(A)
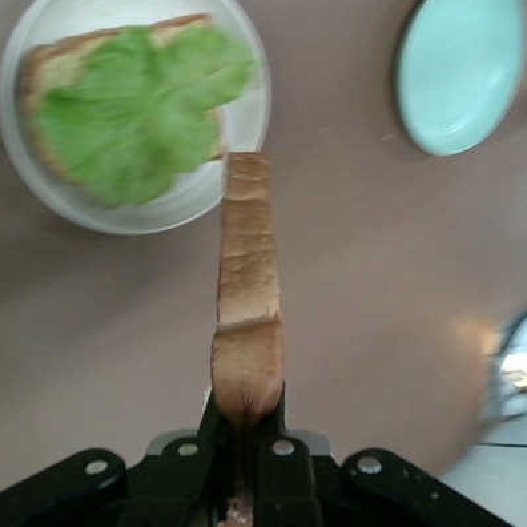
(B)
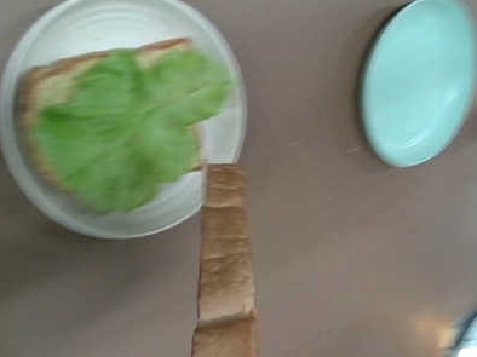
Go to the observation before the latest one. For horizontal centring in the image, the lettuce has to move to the right.
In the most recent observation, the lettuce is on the left.
